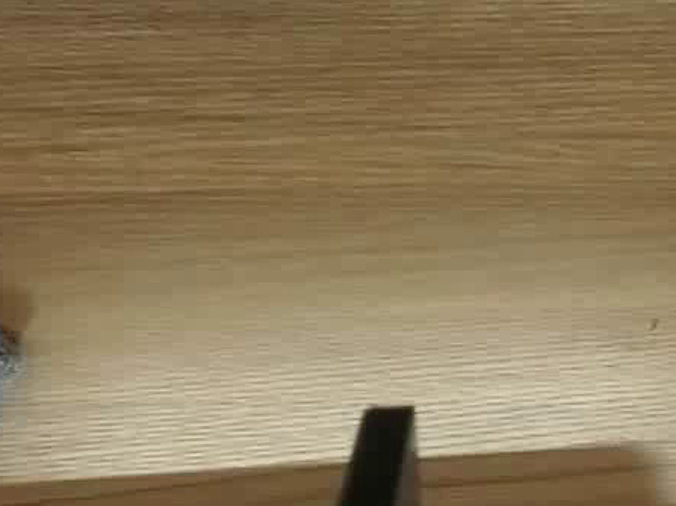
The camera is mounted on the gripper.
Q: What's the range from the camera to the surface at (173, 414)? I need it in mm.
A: It's 598mm away.
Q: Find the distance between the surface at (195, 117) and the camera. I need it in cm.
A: Around 50.5cm.
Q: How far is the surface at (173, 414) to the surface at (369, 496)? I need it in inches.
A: Estimated: 18.9in.
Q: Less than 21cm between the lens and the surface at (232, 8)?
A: Nope.
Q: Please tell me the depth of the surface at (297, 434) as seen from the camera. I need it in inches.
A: About 23.9in.
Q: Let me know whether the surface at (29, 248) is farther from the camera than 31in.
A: Nope.
